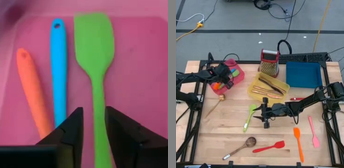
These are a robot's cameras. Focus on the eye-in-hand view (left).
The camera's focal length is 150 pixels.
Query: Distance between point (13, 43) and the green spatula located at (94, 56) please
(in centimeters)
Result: 9.4 centimeters.
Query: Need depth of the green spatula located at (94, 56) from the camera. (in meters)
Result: 0.148 meters.
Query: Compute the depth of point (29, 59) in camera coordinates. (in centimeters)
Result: 15.1 centimeters.
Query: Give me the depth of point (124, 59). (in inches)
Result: 5.8 inches.
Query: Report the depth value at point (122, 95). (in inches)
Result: 5.6 inches.
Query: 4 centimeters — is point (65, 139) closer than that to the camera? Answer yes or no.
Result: No.
